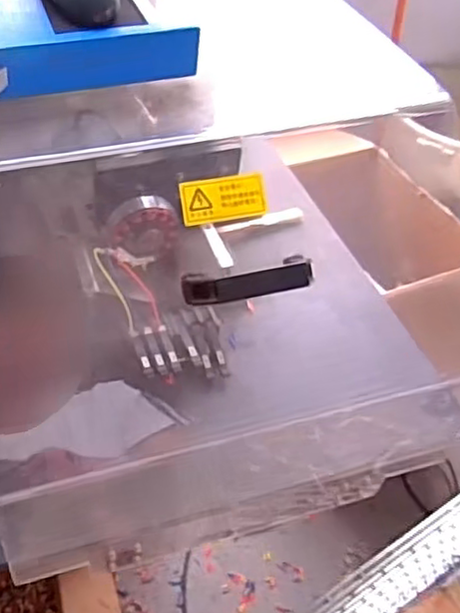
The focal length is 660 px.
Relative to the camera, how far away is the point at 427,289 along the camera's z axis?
147.4 cm

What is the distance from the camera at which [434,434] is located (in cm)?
134.2

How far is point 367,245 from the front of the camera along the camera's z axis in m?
1.555

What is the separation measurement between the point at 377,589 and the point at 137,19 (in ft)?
3.561

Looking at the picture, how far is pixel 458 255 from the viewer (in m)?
1.405

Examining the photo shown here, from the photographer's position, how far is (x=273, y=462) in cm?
135.2

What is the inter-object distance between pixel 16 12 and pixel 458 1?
1.595 m

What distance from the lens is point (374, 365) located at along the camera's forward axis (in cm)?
81.4

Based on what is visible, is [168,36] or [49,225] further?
[49,225]

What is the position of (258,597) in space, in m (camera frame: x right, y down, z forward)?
(0.047, 0.549, 1.351)

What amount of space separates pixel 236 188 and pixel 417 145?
1223 millimetres

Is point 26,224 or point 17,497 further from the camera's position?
point 26,224

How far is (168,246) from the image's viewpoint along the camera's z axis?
2.604 ft

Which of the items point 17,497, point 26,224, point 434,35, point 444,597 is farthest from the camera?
point 434,35

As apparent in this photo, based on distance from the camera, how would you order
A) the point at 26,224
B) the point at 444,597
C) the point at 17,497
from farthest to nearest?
the point at 444,597 → the point at 26,224 → the point at 17,497

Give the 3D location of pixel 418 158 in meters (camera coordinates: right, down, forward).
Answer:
(0.458, -0.369, 1.663)

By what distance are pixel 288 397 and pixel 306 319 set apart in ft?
0.310

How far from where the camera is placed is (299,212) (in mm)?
932

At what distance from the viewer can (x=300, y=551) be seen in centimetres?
141.4

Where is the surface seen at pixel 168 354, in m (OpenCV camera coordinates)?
(-0.069, 0.051, 0.722)

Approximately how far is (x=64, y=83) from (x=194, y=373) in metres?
0.337

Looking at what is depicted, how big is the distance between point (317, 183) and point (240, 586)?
33.65 inches
